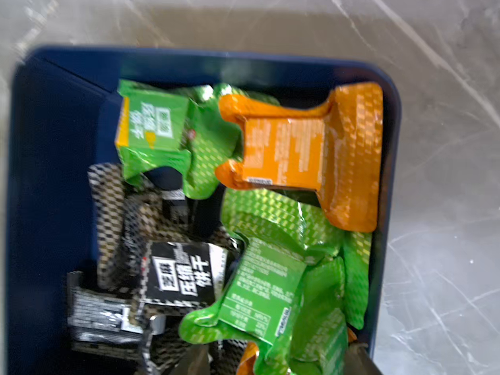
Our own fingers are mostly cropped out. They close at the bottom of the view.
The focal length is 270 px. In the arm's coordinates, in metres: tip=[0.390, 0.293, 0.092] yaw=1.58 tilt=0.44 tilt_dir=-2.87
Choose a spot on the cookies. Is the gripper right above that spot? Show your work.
Cookies: pixel (266, 297)
Where the gripper would land: (280, 311)
Offset right in the picture: about -0.007 m
Offset up in the picture: about 0.006 m
Picture right, in the arm's axes = (cos(yaw), sin(yaw)) = (cos(1.58), sin(1.58)) = (-0.009, 1.000)
Picture up, in the arm's axes = (-sin(yaw), cos(yaw)) = (-1.000, -0.009)
Move = offset right * picture right + offset up * picture up = -0.007 * (-0.009, 1.000) + 0.006 * (-1.000, -0.009) = (-0.006, -0.007) m
New position = tip + move = (0.390, 0.293) + (-0.006, -0.007) = (0.384, 0.286) m
Length of the move = sqrt((-0.006)^2 + (-0.007)^2) = 0.009 m
Lined up (within 0.02 m)? 0.009 < 0.02, so yes
